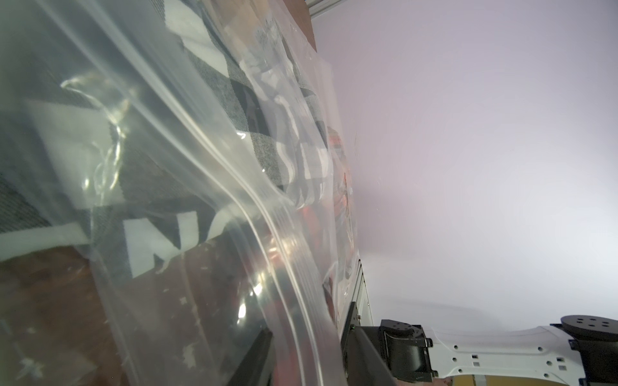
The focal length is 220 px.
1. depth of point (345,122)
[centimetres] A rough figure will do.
64
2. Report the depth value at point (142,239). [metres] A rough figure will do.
0.11
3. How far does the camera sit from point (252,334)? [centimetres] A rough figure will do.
16
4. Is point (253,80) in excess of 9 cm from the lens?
yep
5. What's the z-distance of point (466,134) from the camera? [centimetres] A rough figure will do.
53
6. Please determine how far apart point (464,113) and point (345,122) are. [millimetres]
294
